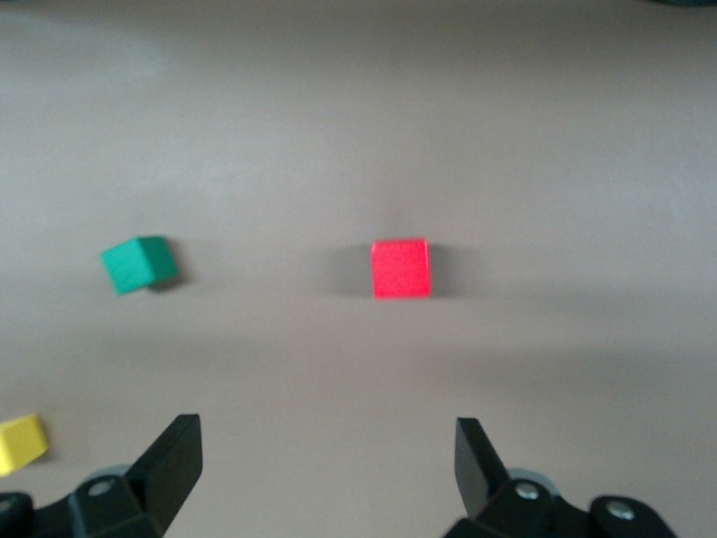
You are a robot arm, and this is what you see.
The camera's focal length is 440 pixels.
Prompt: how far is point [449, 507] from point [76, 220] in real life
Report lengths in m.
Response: 0.549

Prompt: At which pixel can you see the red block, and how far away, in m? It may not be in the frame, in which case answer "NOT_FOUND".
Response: [400, 269], 0.417 m

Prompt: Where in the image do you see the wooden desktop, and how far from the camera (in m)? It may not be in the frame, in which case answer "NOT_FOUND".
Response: NOT_FOUND

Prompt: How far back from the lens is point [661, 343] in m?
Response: 0.448

